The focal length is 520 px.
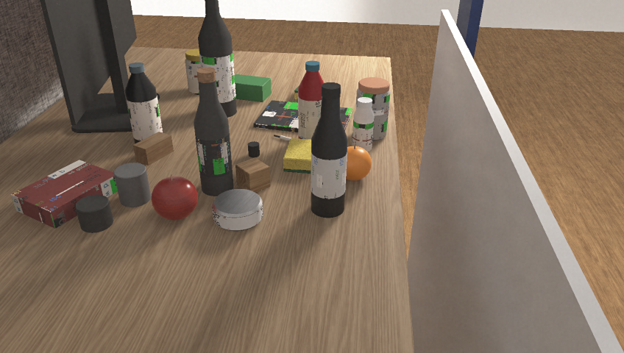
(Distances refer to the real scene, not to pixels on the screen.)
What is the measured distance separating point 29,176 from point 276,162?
48.1cm

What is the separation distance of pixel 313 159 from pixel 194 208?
21.9 cm

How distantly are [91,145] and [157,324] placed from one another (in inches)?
22.59

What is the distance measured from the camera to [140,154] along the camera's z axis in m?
1.04

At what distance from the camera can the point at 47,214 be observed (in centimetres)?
85.3

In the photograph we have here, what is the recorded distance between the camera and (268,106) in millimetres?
1284

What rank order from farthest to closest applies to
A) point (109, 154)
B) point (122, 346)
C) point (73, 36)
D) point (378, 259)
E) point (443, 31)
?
point (443, 31) → point (109, 154) → point (73, 36) → point (378, 259) → point (122, 346)

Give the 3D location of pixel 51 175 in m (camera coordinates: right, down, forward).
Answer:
(-0.476, -0.002, 0.943)

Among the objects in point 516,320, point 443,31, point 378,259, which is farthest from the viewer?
point 443,31

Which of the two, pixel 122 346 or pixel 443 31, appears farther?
pixel 443 31

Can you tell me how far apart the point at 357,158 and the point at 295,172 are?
0.14 metres

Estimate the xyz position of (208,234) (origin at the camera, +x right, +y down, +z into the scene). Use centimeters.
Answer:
(-17.1, 9.6, 85.4)

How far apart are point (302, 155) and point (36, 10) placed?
77.1 cm

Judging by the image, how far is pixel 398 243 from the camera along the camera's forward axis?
0.84m

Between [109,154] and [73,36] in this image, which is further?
[109,154]

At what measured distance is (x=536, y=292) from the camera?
2.087 ft

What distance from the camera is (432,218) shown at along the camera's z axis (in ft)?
4.93

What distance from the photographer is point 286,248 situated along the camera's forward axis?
0.82 m

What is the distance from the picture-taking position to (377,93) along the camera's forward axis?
1.09 meters

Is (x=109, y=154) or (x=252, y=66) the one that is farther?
(x=252, y=66)

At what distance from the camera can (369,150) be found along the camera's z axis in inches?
43.67

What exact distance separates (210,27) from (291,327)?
2.397 ft

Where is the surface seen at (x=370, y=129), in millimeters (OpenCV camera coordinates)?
(122, -98, 1082)
